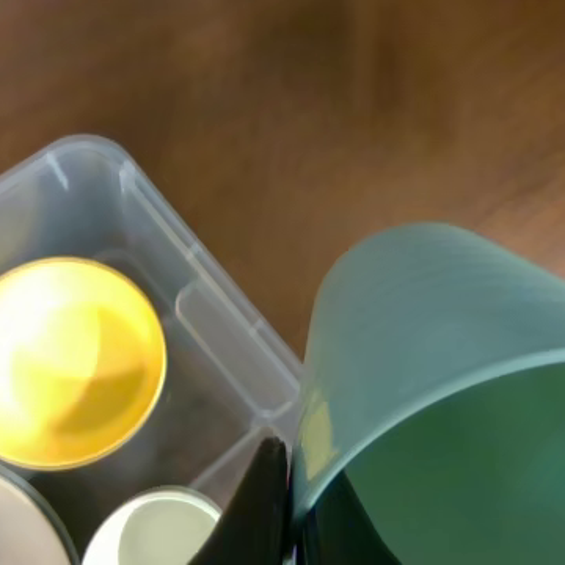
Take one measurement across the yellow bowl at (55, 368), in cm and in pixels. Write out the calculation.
Physical size ≈ 12.2 cm
Opposite edges: (57, 258), (57, 468)
Size in the image = 468 - 258 = 210 px
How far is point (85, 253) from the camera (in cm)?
36.4
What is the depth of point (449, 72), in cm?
49.4
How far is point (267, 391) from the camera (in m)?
0.384
